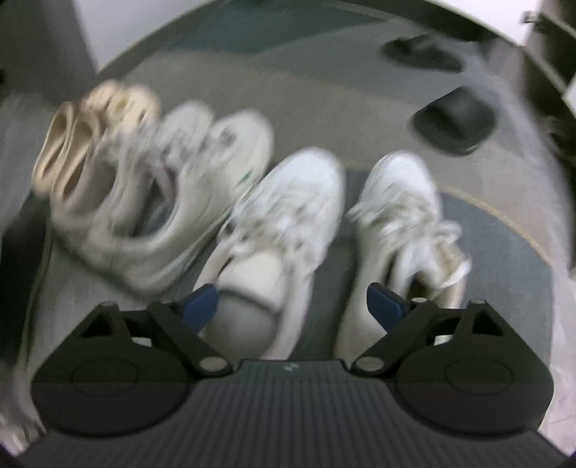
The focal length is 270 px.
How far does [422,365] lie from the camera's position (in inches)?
2.12

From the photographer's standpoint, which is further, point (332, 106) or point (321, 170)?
point (332, 106)

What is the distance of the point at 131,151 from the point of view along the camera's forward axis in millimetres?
248

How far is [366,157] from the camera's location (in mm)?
396

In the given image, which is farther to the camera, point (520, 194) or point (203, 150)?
point (520, 194)

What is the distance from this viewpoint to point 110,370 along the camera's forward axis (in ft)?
0.160

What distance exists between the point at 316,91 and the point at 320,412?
0.525m

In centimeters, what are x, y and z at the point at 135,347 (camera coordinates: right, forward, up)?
(-4.2, 5.8, -3.2)

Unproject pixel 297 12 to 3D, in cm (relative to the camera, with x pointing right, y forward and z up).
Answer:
(2.4, 73.8, 77.7)

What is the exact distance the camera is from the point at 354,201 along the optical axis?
0.358 m

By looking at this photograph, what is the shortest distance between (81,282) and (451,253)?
456mm

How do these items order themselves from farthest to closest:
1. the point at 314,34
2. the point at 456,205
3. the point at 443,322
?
the point at 314,34, the point at 456,205, the point at 443,322

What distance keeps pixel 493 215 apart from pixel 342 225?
0.901 feet

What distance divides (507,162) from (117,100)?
761 millimetres

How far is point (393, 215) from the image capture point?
9.23 inches

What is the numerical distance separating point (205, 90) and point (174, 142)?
280mm

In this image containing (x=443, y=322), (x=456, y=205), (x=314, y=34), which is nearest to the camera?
(x=443, y=322)

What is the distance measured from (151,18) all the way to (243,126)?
56.8 cm

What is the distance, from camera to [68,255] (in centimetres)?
31.3

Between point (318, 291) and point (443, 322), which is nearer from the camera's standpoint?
point (443, 322)

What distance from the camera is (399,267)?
0.648 feet

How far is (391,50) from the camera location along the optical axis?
0.577 meters

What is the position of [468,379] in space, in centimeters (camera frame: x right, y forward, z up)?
(4.2, 4.5, -3.6)
